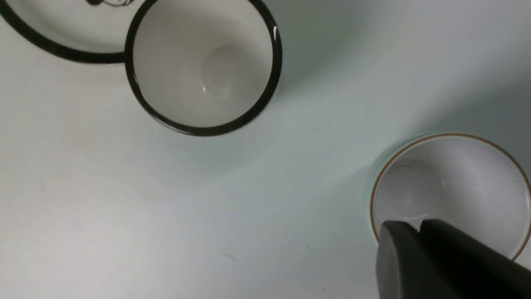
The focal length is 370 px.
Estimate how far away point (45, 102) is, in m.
0.265
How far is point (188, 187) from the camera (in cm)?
26.0
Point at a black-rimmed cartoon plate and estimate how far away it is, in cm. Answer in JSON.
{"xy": [76, 28], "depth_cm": 25.3}
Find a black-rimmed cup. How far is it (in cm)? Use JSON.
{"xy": [203, 47], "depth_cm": 22.5}
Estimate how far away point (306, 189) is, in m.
0.253
